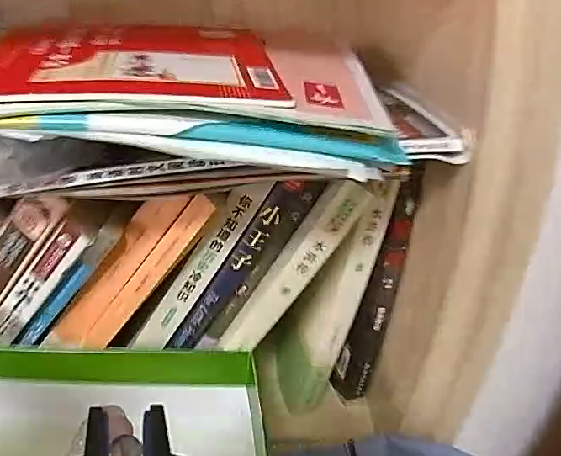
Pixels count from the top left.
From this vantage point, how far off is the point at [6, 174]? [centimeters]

25.3 cm

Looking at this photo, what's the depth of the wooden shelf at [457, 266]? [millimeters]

310 mm

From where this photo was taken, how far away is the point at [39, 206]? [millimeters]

308 mm

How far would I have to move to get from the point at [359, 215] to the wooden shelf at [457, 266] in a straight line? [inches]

2.7 in

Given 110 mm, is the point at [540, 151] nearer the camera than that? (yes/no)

no

